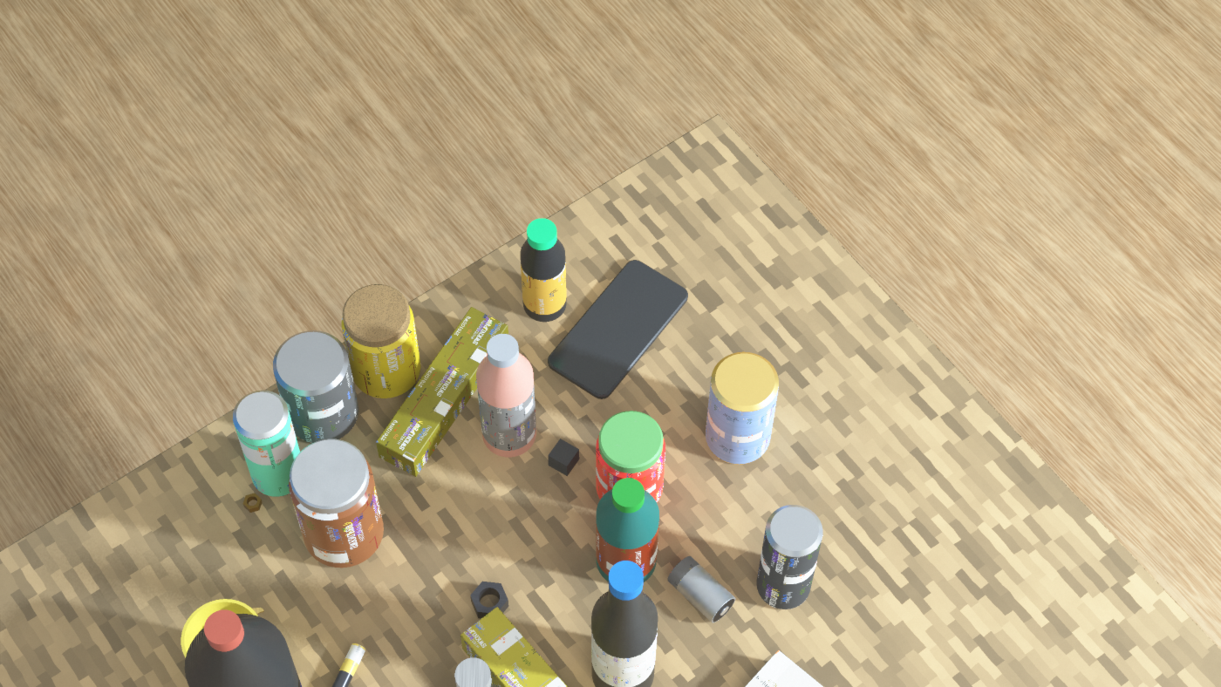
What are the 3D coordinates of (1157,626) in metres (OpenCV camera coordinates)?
(0.531, 0.275, 2.017)

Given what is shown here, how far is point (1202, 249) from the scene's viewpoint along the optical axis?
3.317 meters

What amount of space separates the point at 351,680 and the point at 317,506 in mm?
178

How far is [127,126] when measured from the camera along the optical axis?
11.231ft

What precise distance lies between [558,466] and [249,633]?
465 millimetres

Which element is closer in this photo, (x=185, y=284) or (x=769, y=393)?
(x=769, y=393)

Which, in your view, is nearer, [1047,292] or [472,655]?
[472,655]

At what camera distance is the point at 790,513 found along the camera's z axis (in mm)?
1927

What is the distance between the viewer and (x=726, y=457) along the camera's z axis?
82.23 inches

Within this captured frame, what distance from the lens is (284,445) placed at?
199.9 centimetres

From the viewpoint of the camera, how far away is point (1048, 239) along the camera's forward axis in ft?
10.909

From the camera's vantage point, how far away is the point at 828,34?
3.528 meters

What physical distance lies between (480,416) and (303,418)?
0.176 meters

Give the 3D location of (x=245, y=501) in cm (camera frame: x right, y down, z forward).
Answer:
(-36.3, 15.8, 206.8)

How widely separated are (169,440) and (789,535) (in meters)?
1.477

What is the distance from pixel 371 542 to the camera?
202.3cm

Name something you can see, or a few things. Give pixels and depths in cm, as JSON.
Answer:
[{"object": "nut", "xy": [252, 498], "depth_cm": 207.5}]

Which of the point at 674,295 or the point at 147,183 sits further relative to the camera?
the point at 147,183
